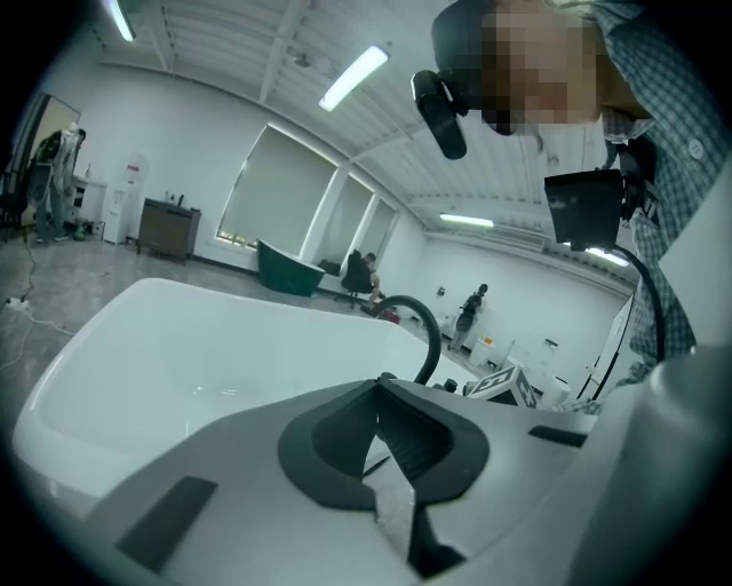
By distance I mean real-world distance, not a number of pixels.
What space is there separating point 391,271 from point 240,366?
440.1 cm

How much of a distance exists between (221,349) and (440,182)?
4000 millimetres

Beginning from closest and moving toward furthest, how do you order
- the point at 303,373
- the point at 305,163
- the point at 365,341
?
1. the point at 303,373
2. the point at 365,341
3. the point at 305,163

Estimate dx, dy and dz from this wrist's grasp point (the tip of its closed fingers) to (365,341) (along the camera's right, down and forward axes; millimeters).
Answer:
(-54, 306, 1111)

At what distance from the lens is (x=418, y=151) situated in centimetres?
232.7

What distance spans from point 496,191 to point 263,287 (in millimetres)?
4392

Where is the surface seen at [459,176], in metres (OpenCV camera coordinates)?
(1.575, -2.089, 2.567)

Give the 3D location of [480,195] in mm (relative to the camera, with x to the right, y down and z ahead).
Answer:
(2118, -1893, 2754)

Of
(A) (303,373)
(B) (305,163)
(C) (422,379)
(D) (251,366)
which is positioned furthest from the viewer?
(B) (305,163)

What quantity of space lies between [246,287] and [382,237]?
332.8 cm

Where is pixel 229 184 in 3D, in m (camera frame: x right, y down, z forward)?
(-2.498, -1.889, 2.209)

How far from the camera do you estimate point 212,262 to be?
7.867 ft

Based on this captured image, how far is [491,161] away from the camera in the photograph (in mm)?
1884

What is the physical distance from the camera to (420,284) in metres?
5.068

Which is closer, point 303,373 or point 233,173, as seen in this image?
point 303,373

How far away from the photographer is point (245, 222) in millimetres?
2641

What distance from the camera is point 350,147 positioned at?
2818 mm

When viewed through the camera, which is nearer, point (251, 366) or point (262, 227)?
point (251, 366)

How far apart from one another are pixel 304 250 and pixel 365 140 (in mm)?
2474

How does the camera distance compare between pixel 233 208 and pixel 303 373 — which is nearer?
pixel 303 373

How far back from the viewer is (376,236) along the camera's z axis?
4.281 m

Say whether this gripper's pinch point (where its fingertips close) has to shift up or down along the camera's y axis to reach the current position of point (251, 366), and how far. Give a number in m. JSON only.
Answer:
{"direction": "down", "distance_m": 0.318}

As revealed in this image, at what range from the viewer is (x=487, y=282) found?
3762 mm

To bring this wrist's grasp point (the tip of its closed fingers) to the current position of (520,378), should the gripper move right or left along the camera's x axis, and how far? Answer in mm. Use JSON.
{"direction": "right", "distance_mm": 174}

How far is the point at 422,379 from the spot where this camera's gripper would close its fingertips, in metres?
0.284

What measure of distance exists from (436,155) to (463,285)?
311.3 centimetres

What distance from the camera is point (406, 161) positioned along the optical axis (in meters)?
2.787
